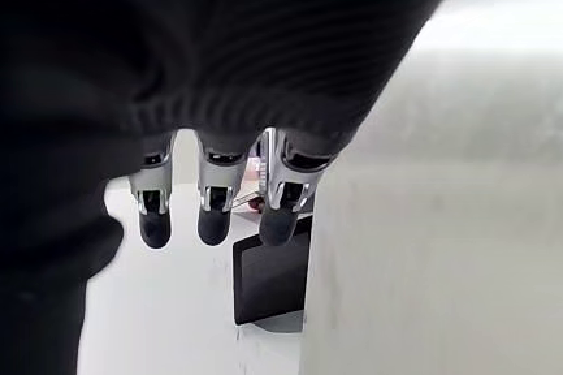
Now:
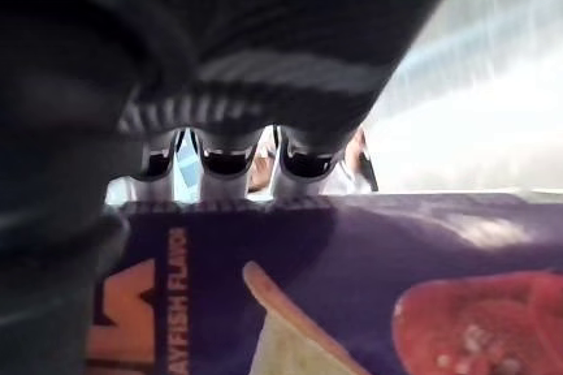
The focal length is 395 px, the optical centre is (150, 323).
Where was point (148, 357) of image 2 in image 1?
moved
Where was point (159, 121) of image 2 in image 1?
on the gripper
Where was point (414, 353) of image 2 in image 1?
moved
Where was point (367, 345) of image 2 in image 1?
moved
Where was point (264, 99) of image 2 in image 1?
on the gripper
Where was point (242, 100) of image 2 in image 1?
on the gripper
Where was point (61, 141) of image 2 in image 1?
on the gripper
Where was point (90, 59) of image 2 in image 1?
on the gripper
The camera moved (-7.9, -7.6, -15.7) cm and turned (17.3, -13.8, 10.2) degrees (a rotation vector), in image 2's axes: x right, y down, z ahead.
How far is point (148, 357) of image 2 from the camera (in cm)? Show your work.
In image 1: it moved, so can't triangulate
Depth ≈ 8.3 cm
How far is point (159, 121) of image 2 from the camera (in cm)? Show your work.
In image 1: it moves with the camera, so can't triangulate
Depth ≈ 6.0 cm
